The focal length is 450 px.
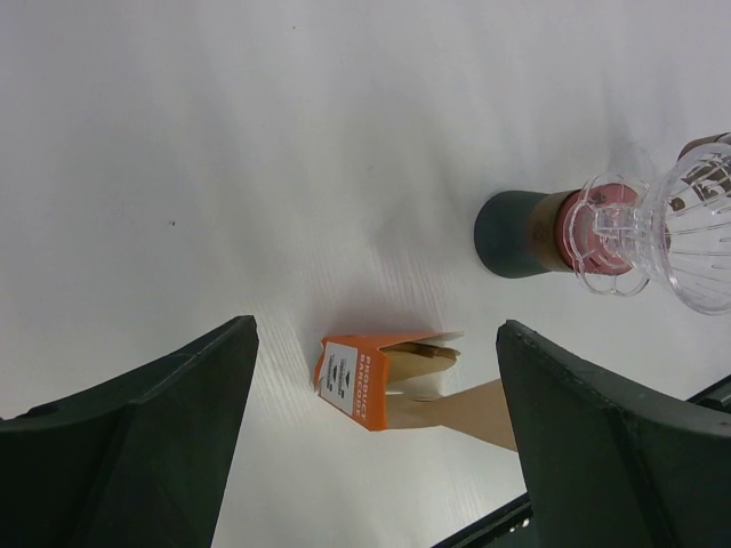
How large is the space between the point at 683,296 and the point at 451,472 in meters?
0.29

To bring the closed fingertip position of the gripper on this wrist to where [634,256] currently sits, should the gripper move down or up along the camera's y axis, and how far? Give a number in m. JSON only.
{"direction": "up", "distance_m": 0.031}

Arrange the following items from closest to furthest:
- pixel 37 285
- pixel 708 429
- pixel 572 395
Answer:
pixel 708 429, pixel 572 395, pixel 37 285

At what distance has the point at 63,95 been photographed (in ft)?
1.07

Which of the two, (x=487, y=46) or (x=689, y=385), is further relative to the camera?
(x=689, y=385)

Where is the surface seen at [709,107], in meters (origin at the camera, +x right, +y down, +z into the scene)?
(0.433, -0.213, 0.564)

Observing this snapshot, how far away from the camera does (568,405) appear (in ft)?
0.31

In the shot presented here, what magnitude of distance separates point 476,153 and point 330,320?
22.2 centimetres

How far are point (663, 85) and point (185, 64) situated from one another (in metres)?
0.54

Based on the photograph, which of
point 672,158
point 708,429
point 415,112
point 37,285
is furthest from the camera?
point 672,158

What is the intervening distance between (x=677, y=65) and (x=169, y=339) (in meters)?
0.65

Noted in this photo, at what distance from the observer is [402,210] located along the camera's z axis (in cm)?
42.4

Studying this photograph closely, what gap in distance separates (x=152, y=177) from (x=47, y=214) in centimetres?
7.8

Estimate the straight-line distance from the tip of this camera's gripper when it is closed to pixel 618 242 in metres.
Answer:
0.23

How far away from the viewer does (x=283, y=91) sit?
1.249 ft

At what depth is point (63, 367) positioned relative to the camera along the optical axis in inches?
13.13

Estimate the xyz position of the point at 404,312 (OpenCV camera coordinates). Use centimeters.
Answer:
(3.2, 3.6, 42.9)

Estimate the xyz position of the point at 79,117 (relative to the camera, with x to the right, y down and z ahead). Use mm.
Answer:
(-218, -118, 330)

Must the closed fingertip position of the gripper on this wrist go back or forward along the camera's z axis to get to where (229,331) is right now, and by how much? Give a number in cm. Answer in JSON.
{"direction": "back", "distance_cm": 2.1}

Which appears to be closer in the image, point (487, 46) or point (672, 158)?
point (487, 46)

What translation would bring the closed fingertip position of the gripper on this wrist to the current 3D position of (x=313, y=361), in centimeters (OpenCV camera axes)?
(-5.3, 5.9, 25.1)

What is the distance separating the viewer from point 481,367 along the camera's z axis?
0.46 metres

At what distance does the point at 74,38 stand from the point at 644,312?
2.079 ft

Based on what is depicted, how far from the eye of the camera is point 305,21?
0.38 m

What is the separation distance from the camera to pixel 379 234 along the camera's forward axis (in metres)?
0.42

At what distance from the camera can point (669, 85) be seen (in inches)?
21.18

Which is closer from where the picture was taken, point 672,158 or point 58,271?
point 58,271
